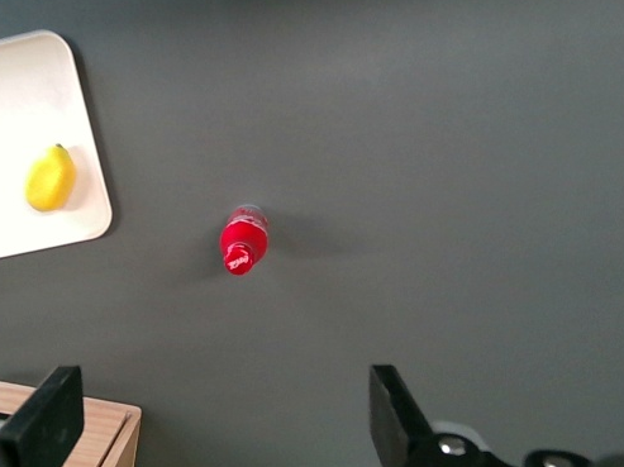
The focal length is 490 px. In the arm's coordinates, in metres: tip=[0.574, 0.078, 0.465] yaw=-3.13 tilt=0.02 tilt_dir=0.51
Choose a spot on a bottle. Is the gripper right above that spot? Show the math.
Bottle: pixel (243, 238)
Spot straight below the gripper: (253, 197)
Gap right in the image ≈ -0.007 m
Gap up in the image ≈ -0.023 m
Image right, in the arm's axes = (cos(yaw), sin(yaw)) = (cos(-3.13), sin(-3.13)) = (-1.000, -0.012)
Image up, in the arm's axes = (-sin(yaw), cos(yaw)) = (0.012, -1.000)
Move = gap right * image right + gap up * image up = -0.007 * (-1.000, -0.012) + (-0.023) * (0.012, -1.000) = (0.007, 0.023) m
New position = tip + move = (0.574, 0.078) + (0.007, 0.023) = (0.581, 0.101) m
Length of the move = sqrt(0.007^2 + 0.023^2) = 0.024 m
Lined up (within 0.02 m)? 0.024 >= 0.02, so no
